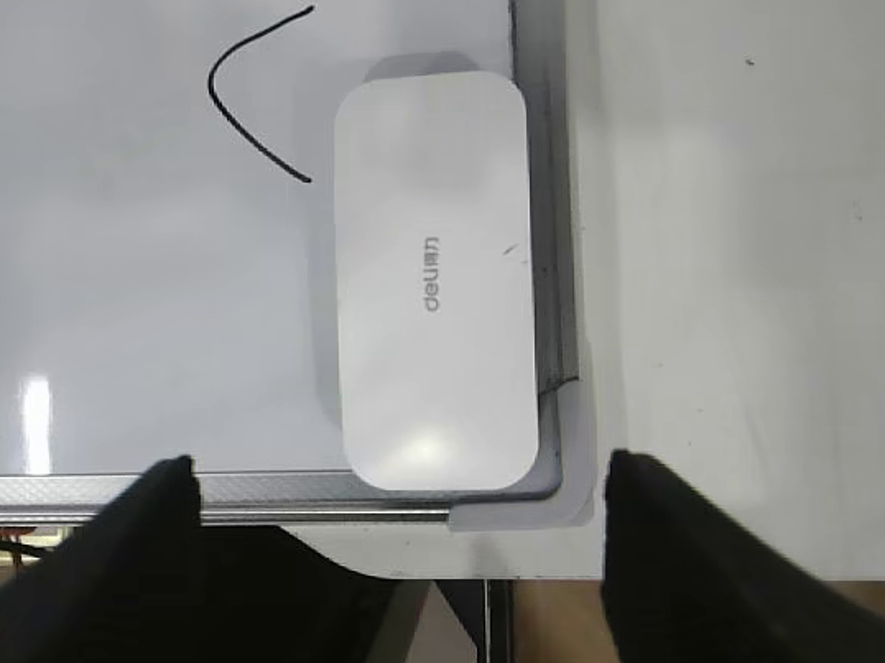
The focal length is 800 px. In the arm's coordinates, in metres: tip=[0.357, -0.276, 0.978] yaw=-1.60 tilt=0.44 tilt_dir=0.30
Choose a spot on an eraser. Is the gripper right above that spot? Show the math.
Eraser: pixel (440, 329)
Going straight down, the gripper lands at: (450, 419)
Offset right in the picture ~ -0.003 m
Offset up in the picture ~ 0.027 m
Picture right, in the arm's axes = (cos(yaw), sin(yaw)) = (cos(-1.60), sin(-1.60)) = (-0.029, -1.000)
Picture up, in the arm's axes = (-sin(yaw), cos(yaw)) = (1.000, -0.029)
Move = offset right * picture right + offset up * picture up = -0.003 * (-0.029, -1.000) + 0.027 * (1.000, -0.029) = (0.027, 0.002) m
New position = tip + move = (0.357, -0.276) + (0.027, 0.002) = (0.384, -0.274) m
Length of the move = sqrt(0.027**2 + 0.002**2) = 0.027 m
Lined up (within 0.02 m)? 0.027 >= 0.02, so no
